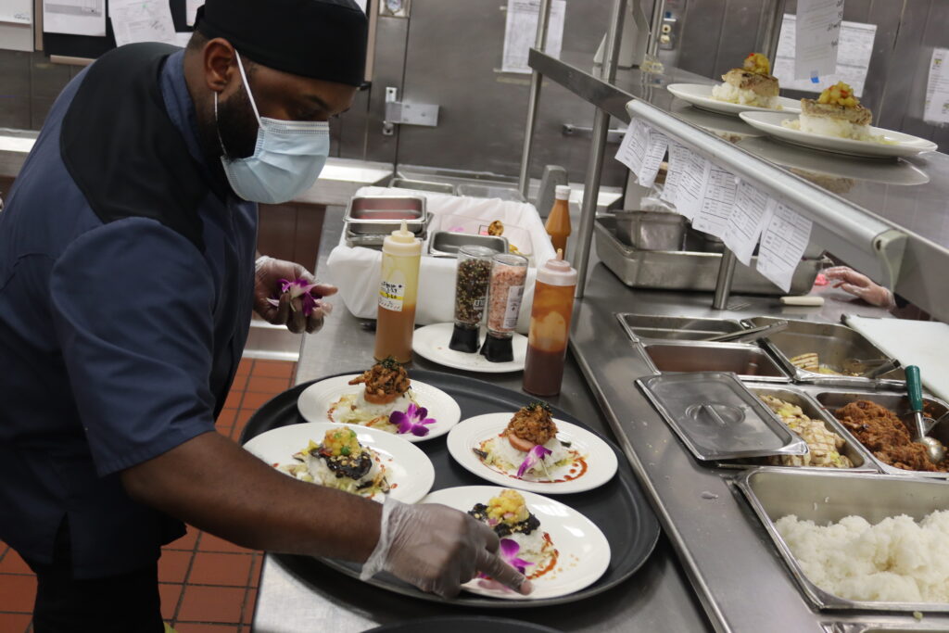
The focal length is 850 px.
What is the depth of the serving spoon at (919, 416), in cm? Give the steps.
Opposite edges: (917, 366), (937, 463)
Physical size across the view ≈ 23.3 cm
Size in pixels = √((937 − 917)² + (463 − 366)²) = 99 px
Depth = focal length × physical size / size in pixels = 850 × 23.3 / 99 = 200.1 cm
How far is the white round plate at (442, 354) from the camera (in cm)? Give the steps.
Opposite edges: (412, 339), (525, 358)
Physical size across the view ≈ 29.6 cm
Size in pixels = √((525 − 412)² + (358 − 339)²) = 115 px
Depth = focal length × physical size / size in pixels = 850 × 29.6 / 115 = 218.8 cm
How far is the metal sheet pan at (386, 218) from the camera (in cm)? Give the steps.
Opposite edges: (345, 215), (427, 216)
Physical size across the view ≈ 26.0 cm
Size in pixels = √((427 − 345)² + (216 − 215)²) = 82 px
Depth = focal length × physical size / size in pixels = 850 × 26.0 / 82 = 269.5 cm
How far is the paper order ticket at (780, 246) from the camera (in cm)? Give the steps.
Opposite edges: (793, 209), (773, 283)
Physical size across the view ≈ 10.5 cm
Size in pixels = √((793 − 773)² + (283 − 209)²) = 77 px
Depth = focal length × physical size / size in pixels = 850 × 10.5 / 77 = 115.9 cm
